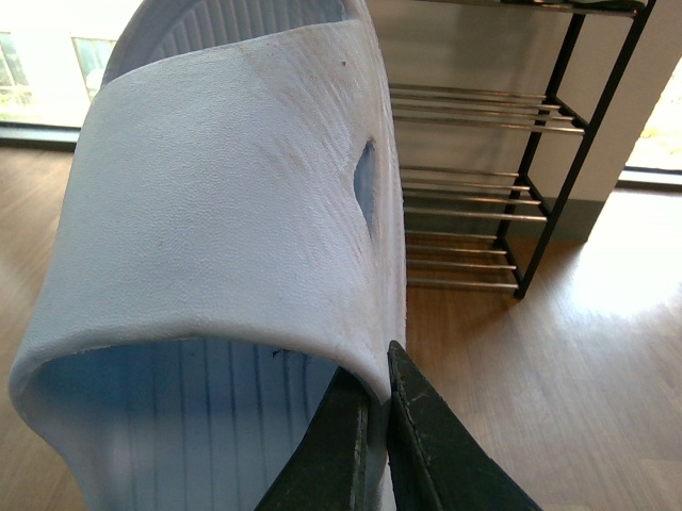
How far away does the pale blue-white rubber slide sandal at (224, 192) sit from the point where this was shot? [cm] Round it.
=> 7
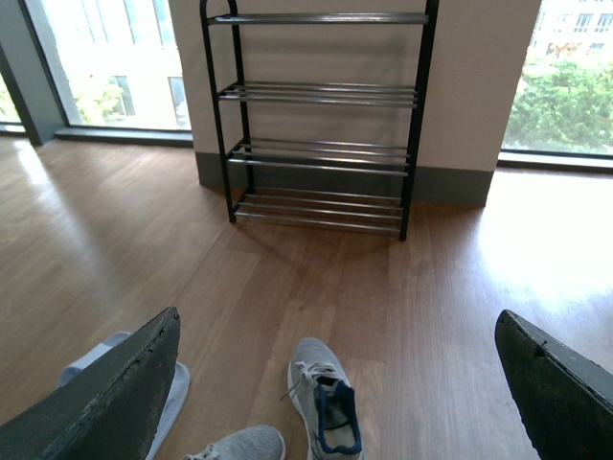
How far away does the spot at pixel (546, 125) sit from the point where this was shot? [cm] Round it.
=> 141
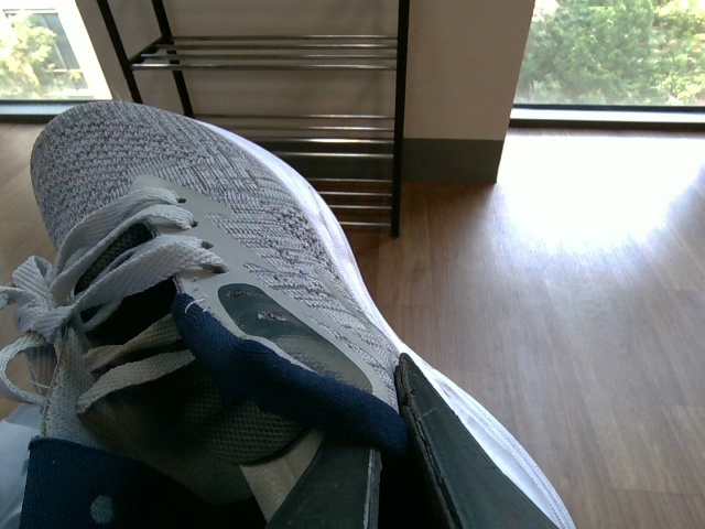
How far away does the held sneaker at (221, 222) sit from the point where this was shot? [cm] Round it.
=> 14
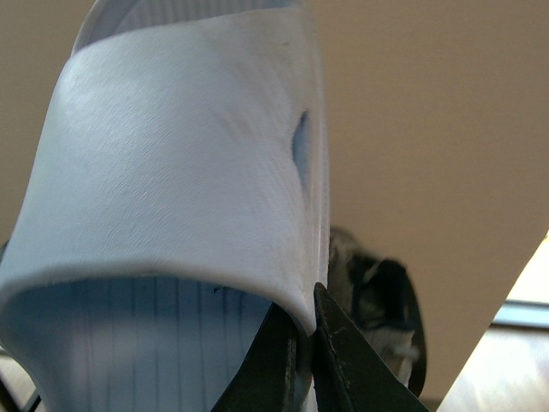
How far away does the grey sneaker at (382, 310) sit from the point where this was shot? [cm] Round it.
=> 39
